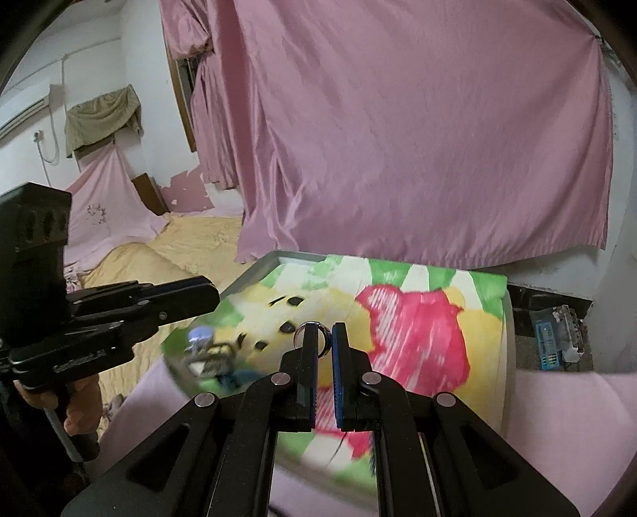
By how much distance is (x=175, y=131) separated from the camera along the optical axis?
4.666 feet

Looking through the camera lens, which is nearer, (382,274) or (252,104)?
(382,274)

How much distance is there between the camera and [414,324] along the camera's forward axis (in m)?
0.254

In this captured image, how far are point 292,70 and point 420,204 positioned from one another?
686 mm

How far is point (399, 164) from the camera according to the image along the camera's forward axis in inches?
29.87

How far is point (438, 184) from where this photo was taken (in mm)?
736

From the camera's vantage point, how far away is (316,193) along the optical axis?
2.846ft

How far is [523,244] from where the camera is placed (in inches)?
25.47

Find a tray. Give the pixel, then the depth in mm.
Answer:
(255, 275), 368 mm

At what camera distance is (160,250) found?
1.464m

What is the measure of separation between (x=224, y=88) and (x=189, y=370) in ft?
3.371

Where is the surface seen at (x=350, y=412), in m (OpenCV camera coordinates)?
(0.009, 0.046, 0.067)

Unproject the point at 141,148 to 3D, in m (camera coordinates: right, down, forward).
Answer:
(-1.815, -1.207, 1.757)

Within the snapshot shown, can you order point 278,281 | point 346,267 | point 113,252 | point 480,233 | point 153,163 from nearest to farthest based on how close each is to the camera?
point 346,267
point 278,281
point 480,233
point 113,252
point 153,163

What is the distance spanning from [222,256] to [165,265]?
368 millimetres

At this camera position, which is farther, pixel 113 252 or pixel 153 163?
pixel 153 163

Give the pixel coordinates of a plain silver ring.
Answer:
(328, 339)

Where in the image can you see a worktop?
(557, 418)

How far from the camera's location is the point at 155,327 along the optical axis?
0.363 feet

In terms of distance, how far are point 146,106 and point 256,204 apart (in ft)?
5.709
